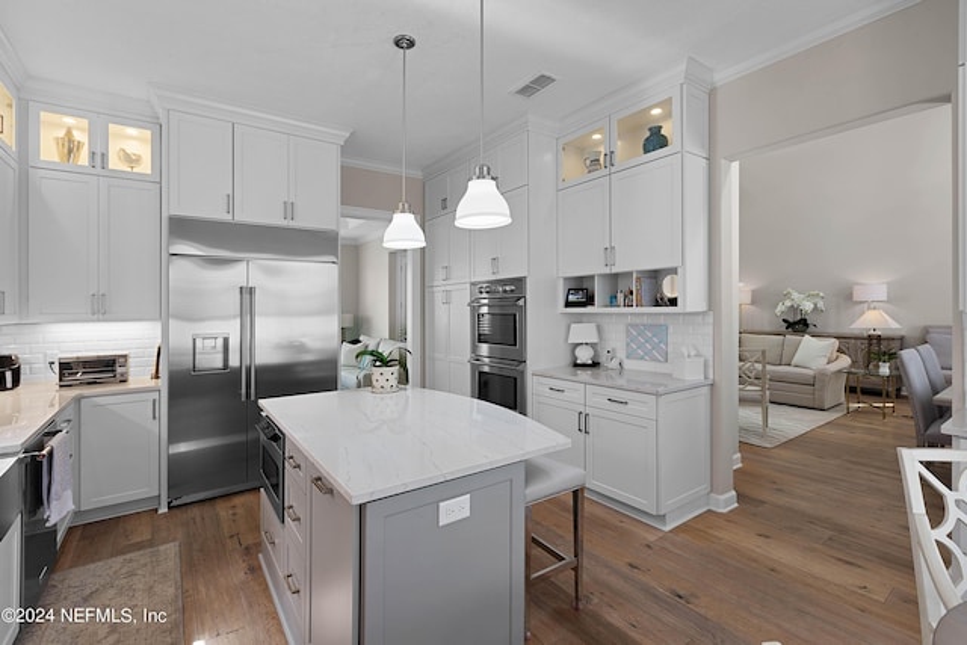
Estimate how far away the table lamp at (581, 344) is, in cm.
389.6
